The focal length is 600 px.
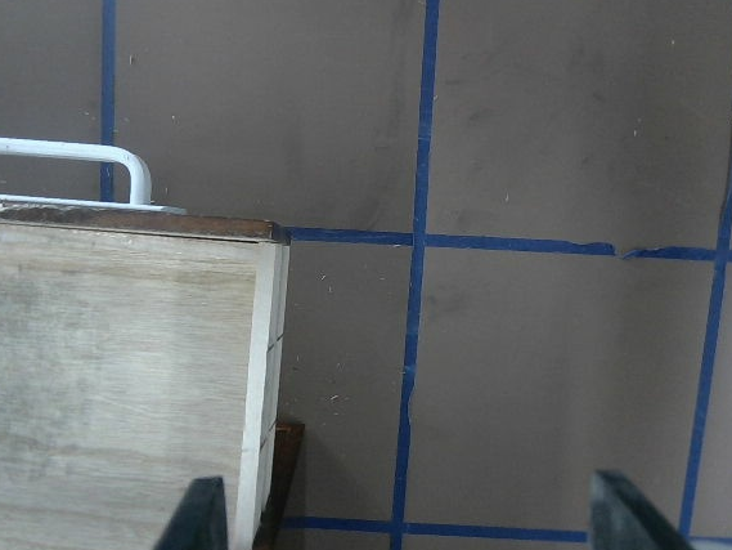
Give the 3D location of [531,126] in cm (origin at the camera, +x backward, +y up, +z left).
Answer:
(-45.6, 11.3, -12.6)

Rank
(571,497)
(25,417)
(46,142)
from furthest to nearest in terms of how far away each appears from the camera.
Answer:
1. (571,497)
2. (46,142)
3. (25,417)

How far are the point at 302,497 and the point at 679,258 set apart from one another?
1.170 feet

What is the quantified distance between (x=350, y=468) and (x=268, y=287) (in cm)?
24.0

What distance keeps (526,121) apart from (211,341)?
0.28 meters

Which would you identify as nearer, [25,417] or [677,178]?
[25,417]

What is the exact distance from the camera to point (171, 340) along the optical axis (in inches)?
13.73

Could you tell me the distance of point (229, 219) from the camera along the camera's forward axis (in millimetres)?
287

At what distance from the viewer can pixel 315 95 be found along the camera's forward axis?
0.45m

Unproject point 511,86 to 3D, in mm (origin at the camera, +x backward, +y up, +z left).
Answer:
(-452, 142, -110)

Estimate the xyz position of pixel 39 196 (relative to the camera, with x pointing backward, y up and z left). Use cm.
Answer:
(-46.0, 6.1, 25.4)

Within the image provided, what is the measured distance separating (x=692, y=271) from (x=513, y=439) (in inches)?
7.62

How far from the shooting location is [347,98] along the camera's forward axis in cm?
45.2

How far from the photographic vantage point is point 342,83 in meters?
0.45

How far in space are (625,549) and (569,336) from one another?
366mm

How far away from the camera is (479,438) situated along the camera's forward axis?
0.49 metres

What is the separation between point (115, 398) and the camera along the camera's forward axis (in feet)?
1.15

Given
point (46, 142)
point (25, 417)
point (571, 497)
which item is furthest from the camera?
point (571, 497)

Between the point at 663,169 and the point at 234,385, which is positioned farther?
the point at 663,169

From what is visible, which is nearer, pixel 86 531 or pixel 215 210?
pixel 86 531

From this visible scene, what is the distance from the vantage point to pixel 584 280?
1.545 ft

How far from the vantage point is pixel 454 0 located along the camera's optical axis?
1.455ft

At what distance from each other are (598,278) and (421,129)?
0.595ft
